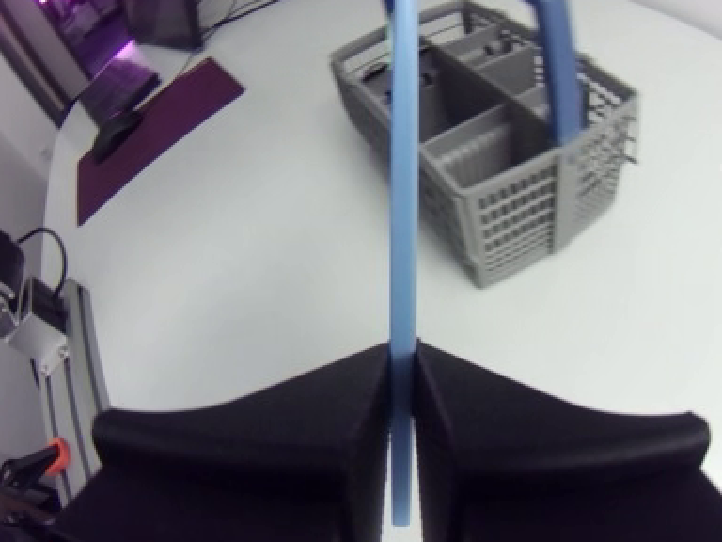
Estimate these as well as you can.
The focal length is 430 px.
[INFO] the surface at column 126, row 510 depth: 36mm
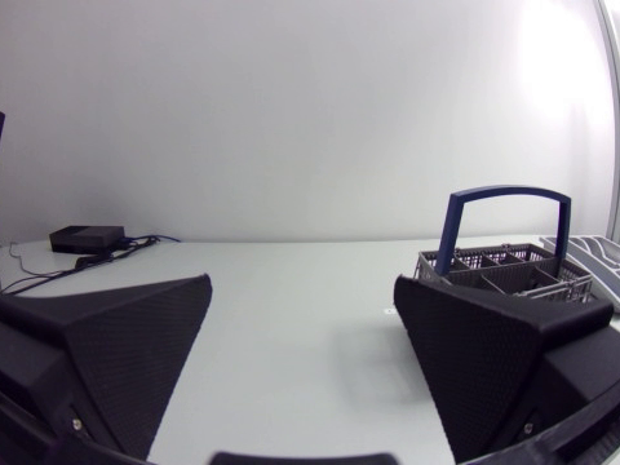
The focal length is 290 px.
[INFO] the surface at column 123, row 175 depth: 746mm
